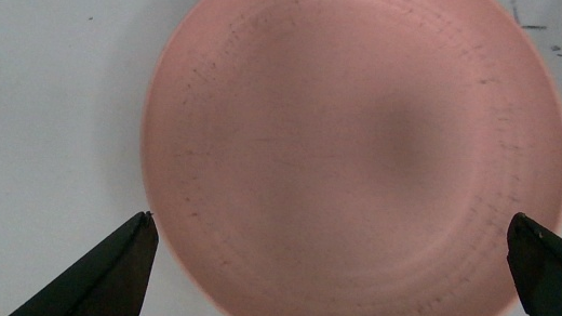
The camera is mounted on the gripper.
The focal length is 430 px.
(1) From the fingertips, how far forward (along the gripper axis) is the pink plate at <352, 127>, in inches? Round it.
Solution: 5 inches
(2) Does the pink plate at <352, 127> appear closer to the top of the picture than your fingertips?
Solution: yes
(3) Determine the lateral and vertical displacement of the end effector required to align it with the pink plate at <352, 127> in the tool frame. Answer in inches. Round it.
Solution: right by 1 inch / down by 2 inches
